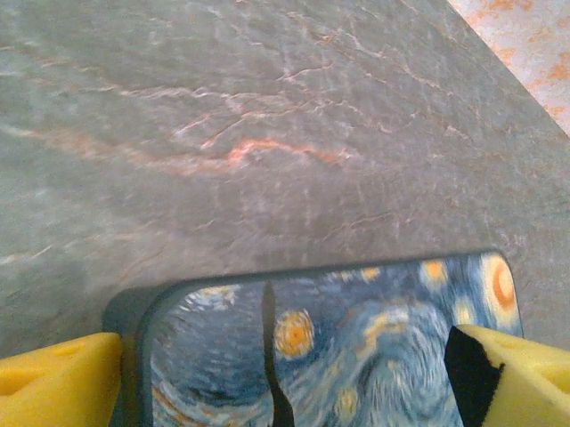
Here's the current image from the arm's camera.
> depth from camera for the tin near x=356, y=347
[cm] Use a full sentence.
The distance from the camera to the tin near x=356, y=347 is 10.8 centimeters.
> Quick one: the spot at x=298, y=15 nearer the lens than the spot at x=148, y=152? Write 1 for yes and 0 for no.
0
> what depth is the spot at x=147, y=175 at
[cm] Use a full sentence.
The spot at x=147, y=175 lies at roughly 15.7 centimeters from the camera.
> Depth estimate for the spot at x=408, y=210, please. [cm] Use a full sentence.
Looking through the camera, the spot at x=408, y=210 is about 25.6 centimeters away.
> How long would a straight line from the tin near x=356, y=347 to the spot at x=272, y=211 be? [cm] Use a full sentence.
The distance separating the tin near x=356, y=347 and the spot at x=272, y=211 is roughly 9.7 centimeters.
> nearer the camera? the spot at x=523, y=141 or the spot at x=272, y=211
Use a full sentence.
Measured from the camera, the closer of the spot at x=523, y=141 and the spot at x=272, y=211 is the spot at x=272, y=211.
